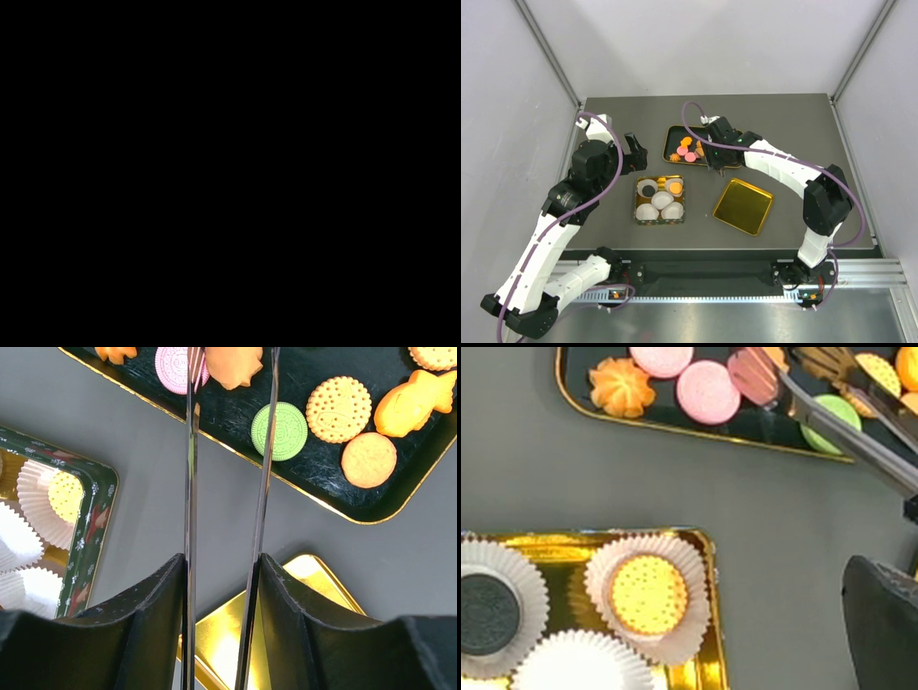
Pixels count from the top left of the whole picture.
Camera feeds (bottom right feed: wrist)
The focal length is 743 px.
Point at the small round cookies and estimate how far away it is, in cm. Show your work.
Location: (708, 389)
Edges: (690, 364), (723, 424)
Size in pixels = √((723 - 690)² + (424 - 364)²) = 68 px
Real size ≈ 4.7 cm
Distance from the camera = focal length × real size / size in pixels = 743 × 4.7 / 68 = 51.4 cm
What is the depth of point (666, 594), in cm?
44.6
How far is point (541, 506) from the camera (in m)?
0.46
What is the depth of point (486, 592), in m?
0.42
